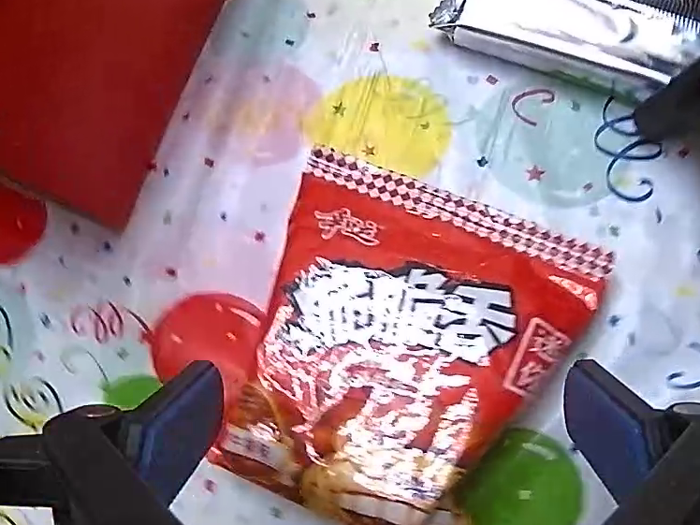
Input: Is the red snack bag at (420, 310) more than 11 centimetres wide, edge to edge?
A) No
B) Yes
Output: A) No
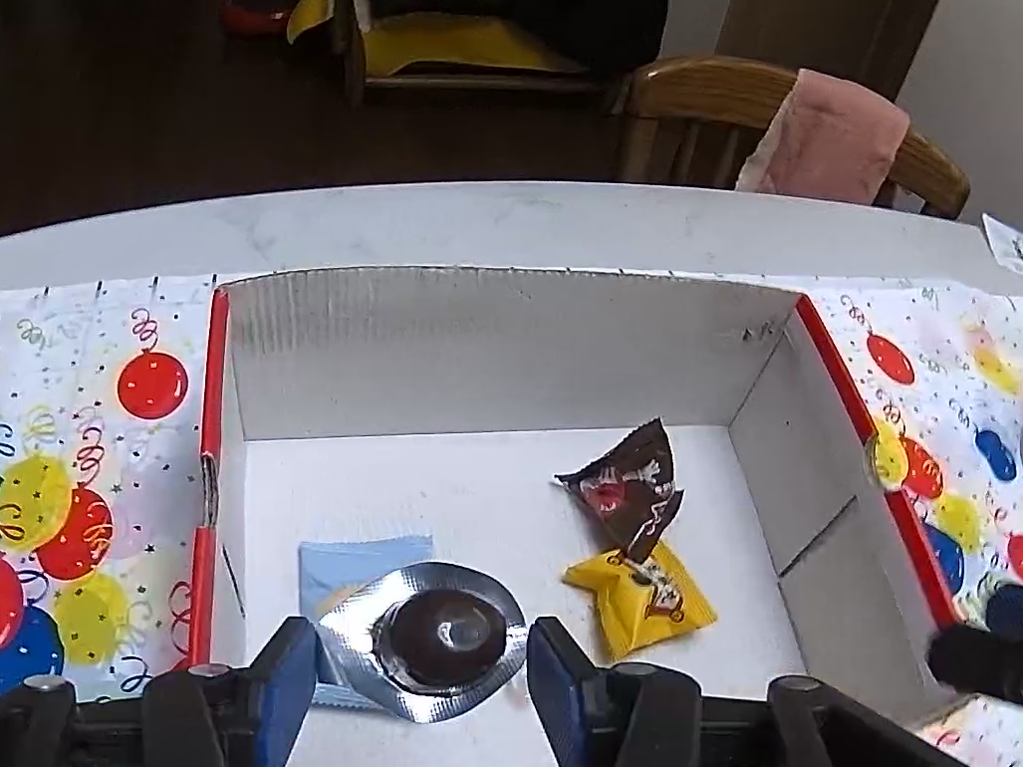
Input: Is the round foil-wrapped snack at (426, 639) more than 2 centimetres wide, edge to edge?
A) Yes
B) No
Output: A) Yes
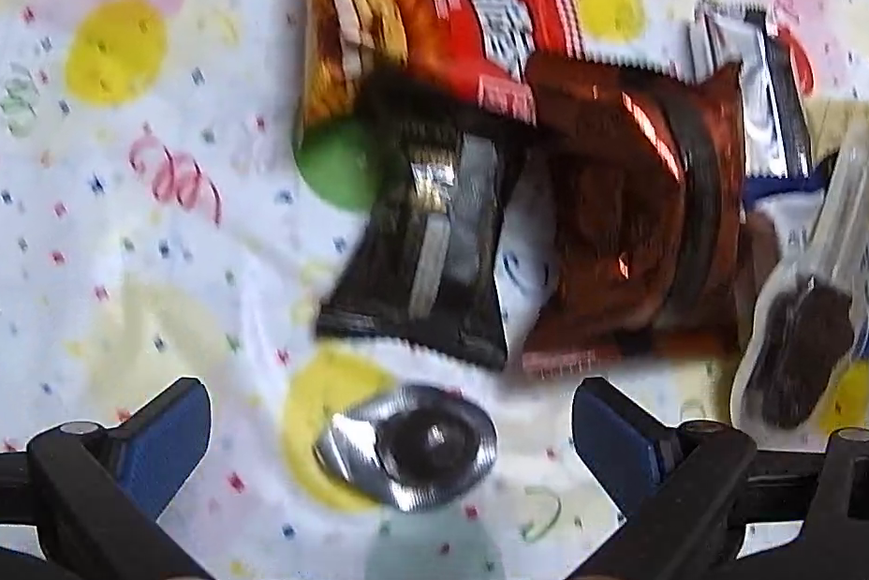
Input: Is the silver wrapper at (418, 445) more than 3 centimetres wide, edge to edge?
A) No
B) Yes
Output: B) Yes
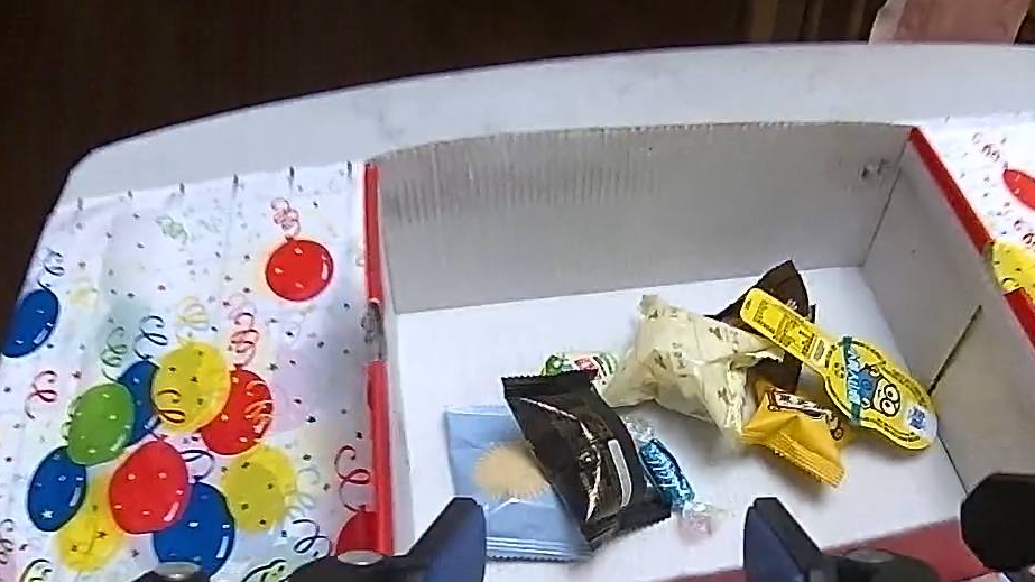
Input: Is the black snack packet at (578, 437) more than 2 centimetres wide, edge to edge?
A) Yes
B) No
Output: A) Yes
